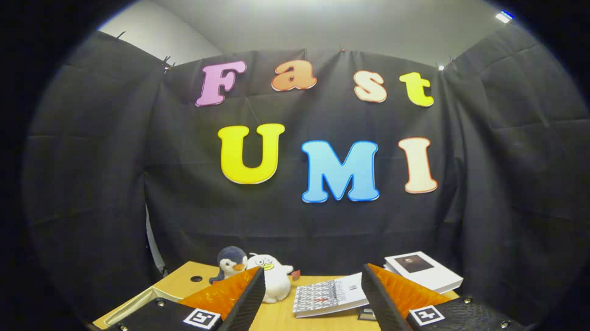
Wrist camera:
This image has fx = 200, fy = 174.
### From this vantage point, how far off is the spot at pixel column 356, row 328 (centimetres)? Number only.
33.7

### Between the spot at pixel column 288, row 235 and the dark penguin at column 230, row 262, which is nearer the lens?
dark penguin at column 230, row 262

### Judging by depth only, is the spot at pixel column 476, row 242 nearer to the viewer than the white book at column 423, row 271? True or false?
False

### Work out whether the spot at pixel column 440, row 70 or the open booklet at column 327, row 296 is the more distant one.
spot at pixel column 440, row 70

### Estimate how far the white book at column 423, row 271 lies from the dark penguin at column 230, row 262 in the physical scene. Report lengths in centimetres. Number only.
59.6

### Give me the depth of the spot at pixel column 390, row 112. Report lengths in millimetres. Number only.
892

